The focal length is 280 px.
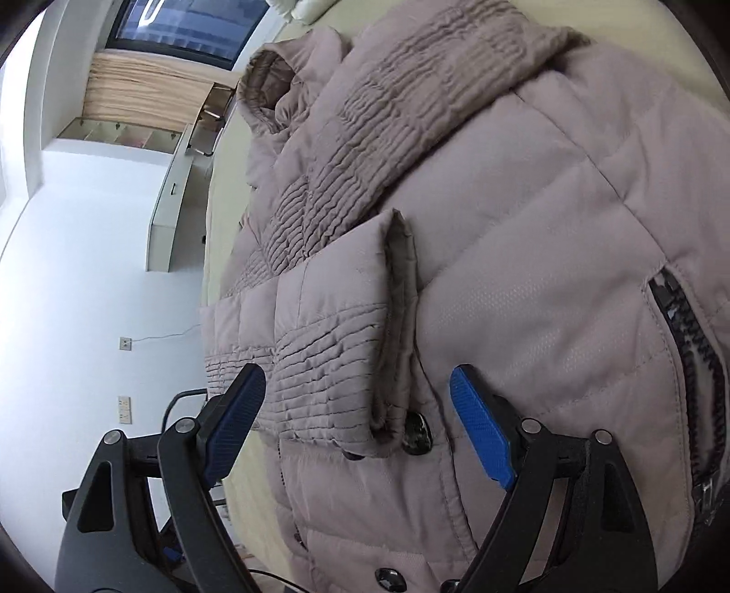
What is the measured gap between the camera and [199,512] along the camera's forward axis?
0.042 m

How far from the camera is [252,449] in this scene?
0.399 meters

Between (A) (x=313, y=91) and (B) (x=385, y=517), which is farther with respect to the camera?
(A) (x=313, y=91)

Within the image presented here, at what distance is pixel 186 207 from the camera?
219.9 cm

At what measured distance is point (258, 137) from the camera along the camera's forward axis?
40.0 cm

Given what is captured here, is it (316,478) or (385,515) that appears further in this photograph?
(316,478)

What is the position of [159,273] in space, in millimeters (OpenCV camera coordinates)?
(-1525, -155, 1792)

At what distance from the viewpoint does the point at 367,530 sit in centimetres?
16.8

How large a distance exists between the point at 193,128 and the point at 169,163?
15.03 inches

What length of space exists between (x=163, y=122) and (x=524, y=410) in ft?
10.911

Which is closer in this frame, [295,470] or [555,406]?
[555,406]

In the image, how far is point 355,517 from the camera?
17.8 cm

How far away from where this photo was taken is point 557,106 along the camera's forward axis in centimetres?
9.1

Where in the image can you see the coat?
(524, 255)

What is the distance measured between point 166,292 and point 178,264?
26.9 cm

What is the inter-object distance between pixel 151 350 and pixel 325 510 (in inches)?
76.07

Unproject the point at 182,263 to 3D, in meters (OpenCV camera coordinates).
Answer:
(-1.398, -0.239, 1.958)

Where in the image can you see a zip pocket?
(689,366)

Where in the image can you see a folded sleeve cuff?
(346,366)

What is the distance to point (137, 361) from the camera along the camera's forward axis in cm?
144.9
